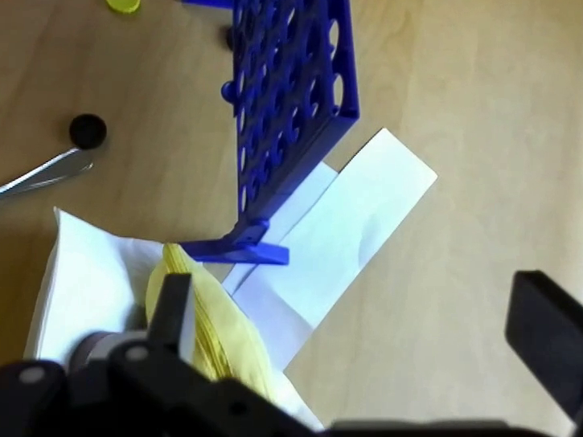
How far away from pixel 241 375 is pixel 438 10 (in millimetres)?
483

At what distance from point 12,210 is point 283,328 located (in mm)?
243

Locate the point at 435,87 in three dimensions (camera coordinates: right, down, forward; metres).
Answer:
(0.152, -0.140, 0.646)

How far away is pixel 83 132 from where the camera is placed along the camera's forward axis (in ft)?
1.63

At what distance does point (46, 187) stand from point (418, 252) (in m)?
0.34

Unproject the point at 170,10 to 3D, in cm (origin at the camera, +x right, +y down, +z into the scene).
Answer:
(-12.0, -20.5, 57.1)

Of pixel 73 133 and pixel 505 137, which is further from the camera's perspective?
pixel 505 137

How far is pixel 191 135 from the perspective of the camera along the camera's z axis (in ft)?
1.76

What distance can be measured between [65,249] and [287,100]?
0.582 ft

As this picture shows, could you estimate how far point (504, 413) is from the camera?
0.54 meters

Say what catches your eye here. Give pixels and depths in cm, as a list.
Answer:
- black disc (87, 131): 49.9 cm

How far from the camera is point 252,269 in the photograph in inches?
20.09

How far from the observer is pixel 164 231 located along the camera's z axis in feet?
1.64

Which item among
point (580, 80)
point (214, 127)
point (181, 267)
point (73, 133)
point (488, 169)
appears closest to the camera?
point (181, 267)

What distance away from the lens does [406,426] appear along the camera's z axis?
0.324ft

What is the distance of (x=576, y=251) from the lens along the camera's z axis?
2.071 ft

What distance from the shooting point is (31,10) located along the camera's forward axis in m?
0.52

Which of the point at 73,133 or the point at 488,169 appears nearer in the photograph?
the point at 73,133
